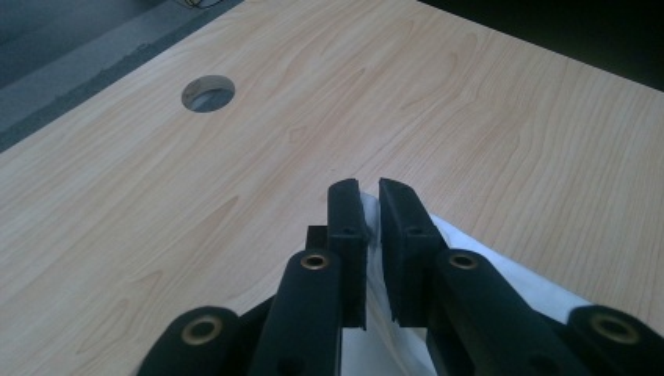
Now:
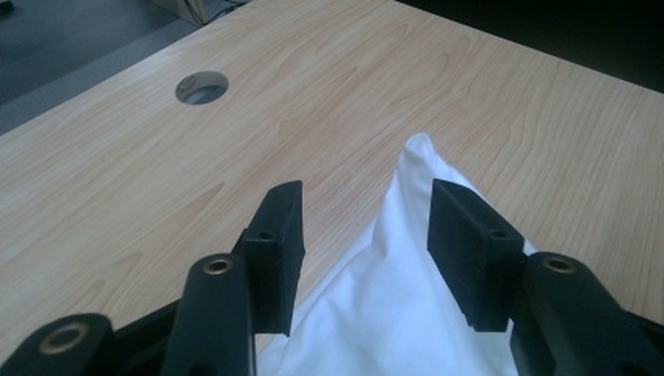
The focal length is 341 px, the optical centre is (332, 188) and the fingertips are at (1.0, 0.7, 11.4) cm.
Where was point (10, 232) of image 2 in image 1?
[29, 251]
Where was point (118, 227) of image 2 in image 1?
[136, 245]
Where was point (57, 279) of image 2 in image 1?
[81, 299]
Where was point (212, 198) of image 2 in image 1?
[227, 212]
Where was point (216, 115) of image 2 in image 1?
[225, 123]
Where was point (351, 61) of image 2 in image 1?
[358, 63]
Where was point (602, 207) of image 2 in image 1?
[609, 215]
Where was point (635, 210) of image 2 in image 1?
[641, 217]
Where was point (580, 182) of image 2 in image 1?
[588, 190]
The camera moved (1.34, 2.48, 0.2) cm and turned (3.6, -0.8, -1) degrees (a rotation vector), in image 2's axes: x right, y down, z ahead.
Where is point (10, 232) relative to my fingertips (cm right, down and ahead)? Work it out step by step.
Same point in image 1: (29, 251)
Lens distortion: small
With the camera's turn undone = (29, 251) rotated by (-3.6, 0.8, 1) degrees = (32, 267)
Disparity in y = 267 - 232 = 35 px
Pixels from centre = 267 - 188 = 79 px
Depth = (focal length * move down - pixels from centre * move ahead) / disparity = (341 * 2.48 - 79 * 0.2) / 35 = (845.68 - 15.8) / 35 = 829.88 / 35 = 23.7 cm
Right of the camera: about -22.6 cm
Down from the camera: about 3.1 cm
Offset = (right, down, depth) - fingertips = (-22.6, 3.1, 23.7) - (1.0, 0.7, 11.4) = (-23.6, 2.4, 12.3) cm
Between the fingers? no
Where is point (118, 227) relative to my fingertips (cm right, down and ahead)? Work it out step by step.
Same point in image 1: (136, 245)
Lens distortion: small
With the camera's turn undone = (136, 245) rotated by (-3.6, 0.8, 1) degrees = (139, 263)
Disparity in y = 263 - 227 = 36 px
Pixels from centre = 263 - 188 = 75 px
Depth = (focal length * move down - pixels from centre * move ahead) / disparity = (341 * 2.48 - 75 * 0.2) / 36 = (845.68 - 15) / 36 = 830.68 / 36 = 23.1 cm
Right of the camera: about -14.7 cm
Down from the camera: about 2.7 cm
Offset = (right, down, depth) - fingertips = (-14.7, 2.7, 23.1) - (1.0, 0.7, 11.4) = (-15.7, 2.0, 11.7) cm
Between the fingers? no
